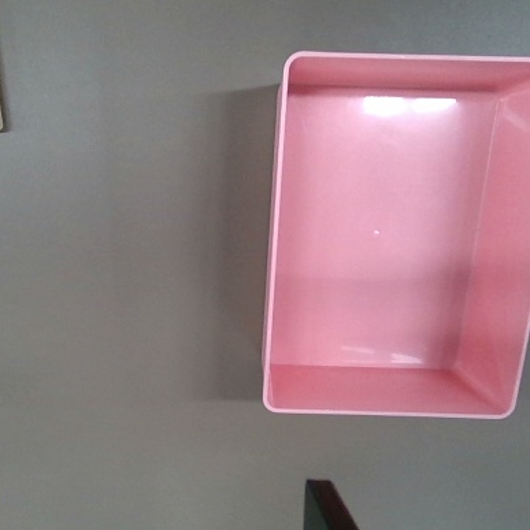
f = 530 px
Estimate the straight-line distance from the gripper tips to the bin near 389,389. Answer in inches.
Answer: 17.6
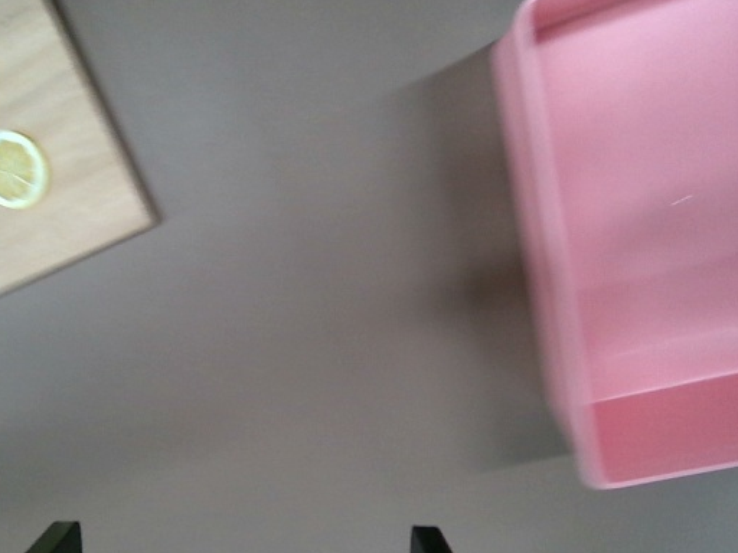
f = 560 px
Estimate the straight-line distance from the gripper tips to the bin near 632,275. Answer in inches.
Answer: 15.8
